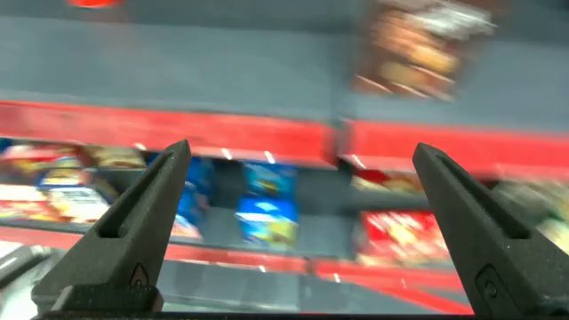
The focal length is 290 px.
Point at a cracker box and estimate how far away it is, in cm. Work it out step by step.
Location: (268, 216)
Endpoints: (238, 220), (296, 225)
Size in pixels = sqrt((296 - 238)^2 + (225 - 220)^2) = 58 px
Actual size ≈ 10.3 cm
Distance from the camera = focal length * actual size / size in pixels = 290 * 10.3 / 58 = 51.5 cm
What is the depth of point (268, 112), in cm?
28.1
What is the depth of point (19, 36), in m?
0.345
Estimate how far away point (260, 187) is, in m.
0.616
